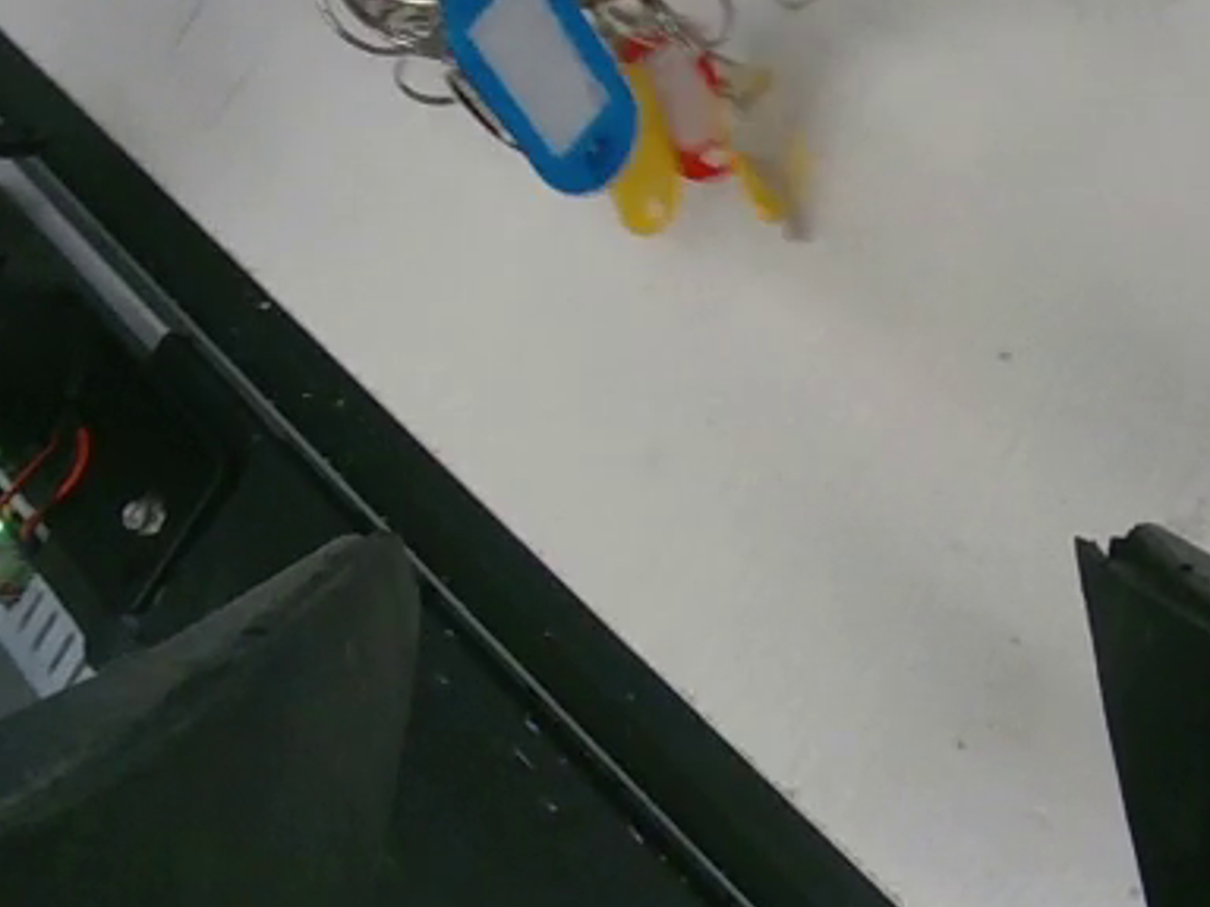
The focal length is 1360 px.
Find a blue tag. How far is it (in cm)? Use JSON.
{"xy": [527, 48], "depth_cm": 21.7}
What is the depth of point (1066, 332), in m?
0.347
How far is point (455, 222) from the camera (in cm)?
43.4
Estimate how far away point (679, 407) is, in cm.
39.0
